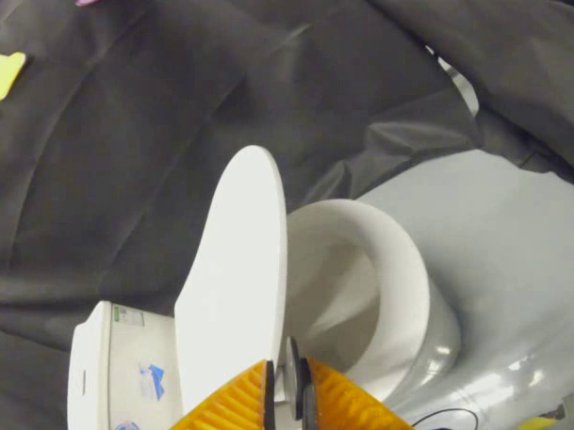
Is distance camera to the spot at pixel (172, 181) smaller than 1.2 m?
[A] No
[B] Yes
[B]
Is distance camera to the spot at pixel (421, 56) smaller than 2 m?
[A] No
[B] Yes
[B]
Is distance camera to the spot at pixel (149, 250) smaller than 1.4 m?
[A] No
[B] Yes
[B]
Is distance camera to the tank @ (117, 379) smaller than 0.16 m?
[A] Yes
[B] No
[B]
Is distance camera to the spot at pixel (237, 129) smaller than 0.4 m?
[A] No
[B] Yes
[A]
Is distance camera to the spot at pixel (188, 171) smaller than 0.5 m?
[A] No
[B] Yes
[A]
